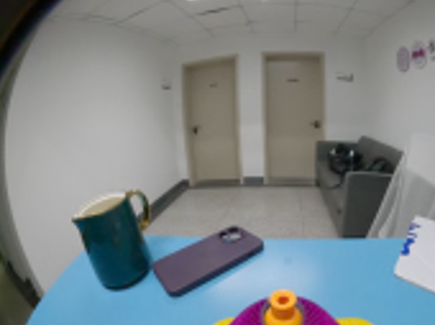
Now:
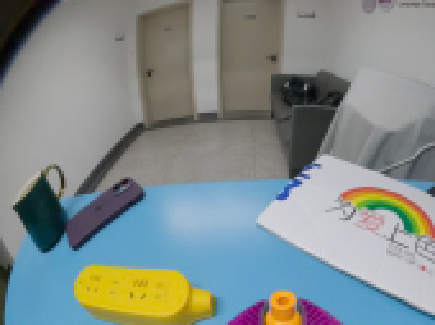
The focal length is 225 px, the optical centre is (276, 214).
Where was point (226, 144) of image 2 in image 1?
[274, 210]
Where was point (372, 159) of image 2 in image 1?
out of view
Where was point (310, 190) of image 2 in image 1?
[422, 246]
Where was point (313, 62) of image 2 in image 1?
[354, 128]
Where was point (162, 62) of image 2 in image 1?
[208, 121]
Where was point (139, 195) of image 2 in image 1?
[259, 246]
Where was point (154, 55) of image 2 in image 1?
[201, 111]
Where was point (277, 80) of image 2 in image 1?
[323, 147]
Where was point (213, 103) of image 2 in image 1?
[259, 168]
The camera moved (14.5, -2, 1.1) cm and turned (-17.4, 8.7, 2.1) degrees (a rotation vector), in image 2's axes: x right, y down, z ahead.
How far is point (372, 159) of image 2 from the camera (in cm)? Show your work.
In image 1: out of view, so can't triangulate
Depth: about 65.7 cm
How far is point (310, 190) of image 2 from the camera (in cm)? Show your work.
In image 1: (422, 246)
Lens distortion: too large to triangulate
Depth: about 34.3 cm
